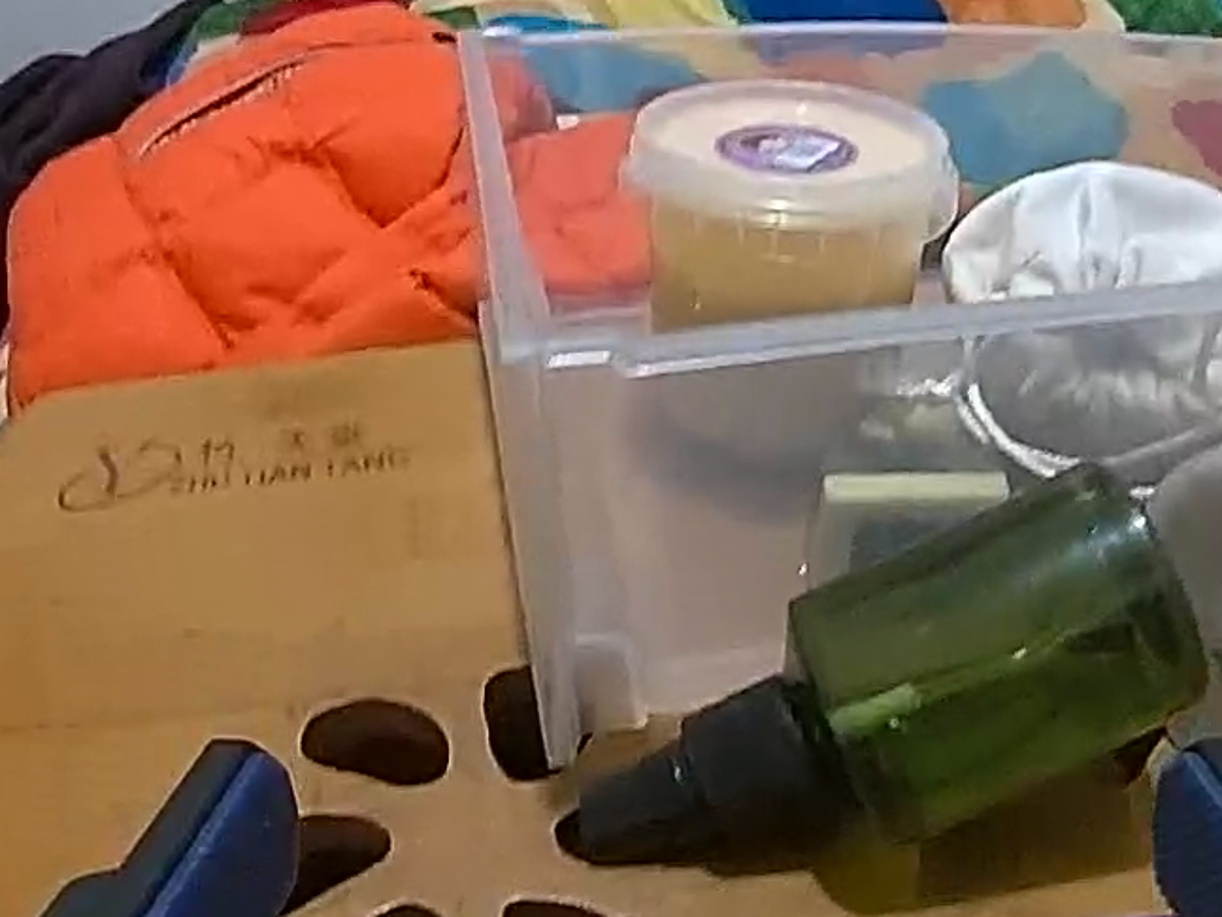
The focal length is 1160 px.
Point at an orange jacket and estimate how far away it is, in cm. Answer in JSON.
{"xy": [272, 208], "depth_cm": 35.6}
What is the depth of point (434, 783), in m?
0.18
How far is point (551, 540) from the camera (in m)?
0.16
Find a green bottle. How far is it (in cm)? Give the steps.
Pixel: (1006, 651)
Edge pixels: (817, 587), (932, 835)
Span in the image = √((932 - 817)² + (835 - 587)²) = 273 px
True span ≈ 3.9 cm
Distance from the camera = focal length × true span / span in the image = 1160 × 3.9 / 273 = 16.6 cm
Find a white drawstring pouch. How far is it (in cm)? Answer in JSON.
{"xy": [1130, 397], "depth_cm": 17.2}
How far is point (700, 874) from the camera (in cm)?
16.6
